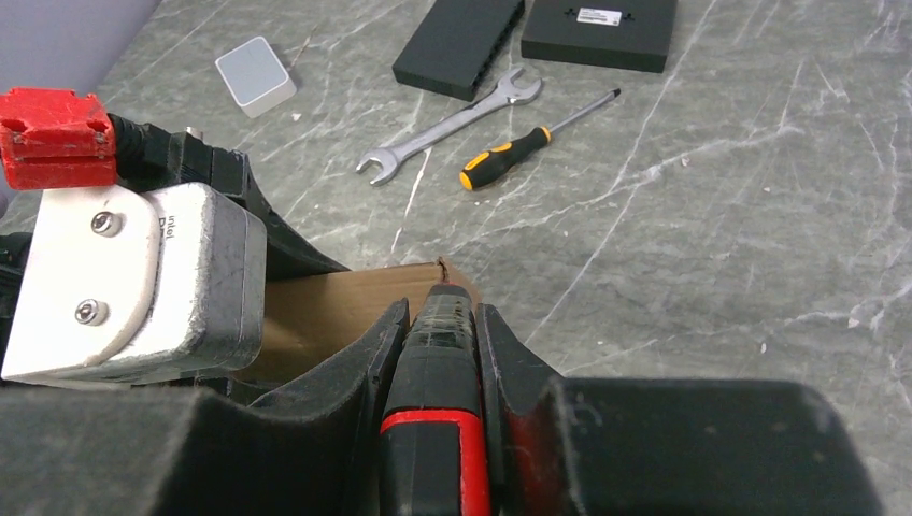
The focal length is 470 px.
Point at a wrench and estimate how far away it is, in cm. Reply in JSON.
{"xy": [508, 96], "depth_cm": 51.3}
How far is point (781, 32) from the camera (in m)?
0.505
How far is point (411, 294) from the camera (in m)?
0.242
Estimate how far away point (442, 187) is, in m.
0.486
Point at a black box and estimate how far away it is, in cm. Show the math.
Location: (599, 32)
Endpoints: (528, 22), (670, 36)
Apparent size = √((670 - 528)² + (36 - 22)²) = 143 px
Physical size ≈ 15.5 cm
Distance = focal length × physical size / apparent size = 470 × 15.5 / 143 = 50.9 cm
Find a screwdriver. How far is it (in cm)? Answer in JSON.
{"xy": [492, 163], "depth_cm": 45.7}
